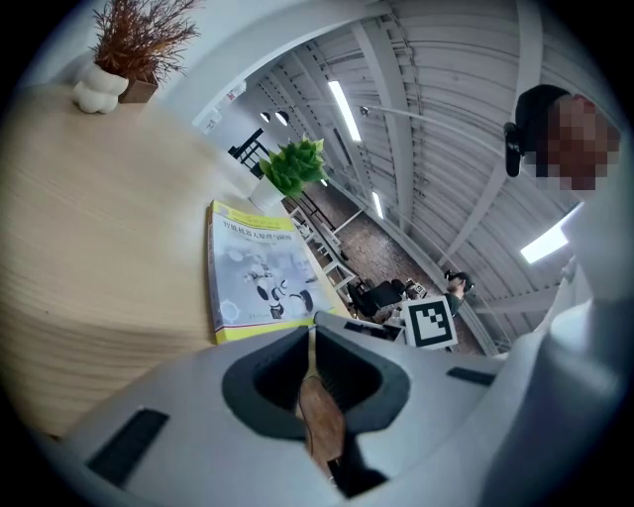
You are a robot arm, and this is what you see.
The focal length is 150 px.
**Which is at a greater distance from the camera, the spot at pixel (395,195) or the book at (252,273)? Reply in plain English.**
The spot at pixel (395,195), it's more distant.

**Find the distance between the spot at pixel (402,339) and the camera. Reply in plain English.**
The spot at pixel (402,339) sits about 15 centimetres away.

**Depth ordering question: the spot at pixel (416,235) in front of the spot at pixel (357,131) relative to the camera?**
nope

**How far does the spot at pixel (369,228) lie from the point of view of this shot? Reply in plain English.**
The depth is 463 centimetres.

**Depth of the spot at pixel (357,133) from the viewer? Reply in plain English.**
219 centimetres, roughly.

